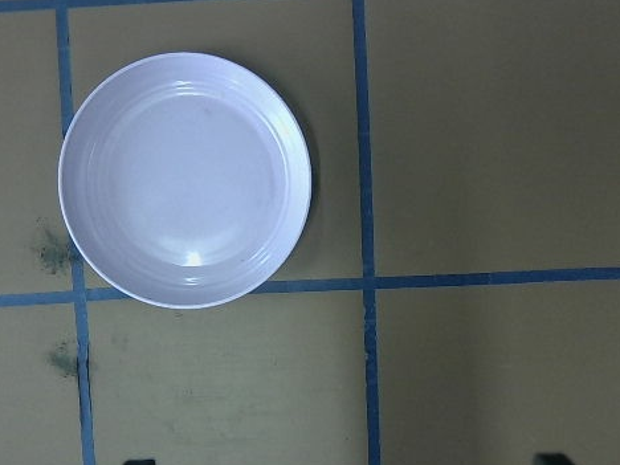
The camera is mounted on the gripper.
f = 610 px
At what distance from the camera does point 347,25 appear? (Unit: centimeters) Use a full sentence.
Point 347,25 has a depth from the camera of 49.2 cm.
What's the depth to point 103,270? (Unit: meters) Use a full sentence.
Relative to the camera, point 103,270 sits at a depth of 0.478 m.
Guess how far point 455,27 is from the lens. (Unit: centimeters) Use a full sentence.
The camera sees point 455,27 at a depth of 49.1 cm.
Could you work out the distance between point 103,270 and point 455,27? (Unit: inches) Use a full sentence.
Between point 103,270 and point 455,27, the distance is 13.3 in.
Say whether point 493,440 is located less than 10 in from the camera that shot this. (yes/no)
No.
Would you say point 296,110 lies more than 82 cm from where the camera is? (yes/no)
No.
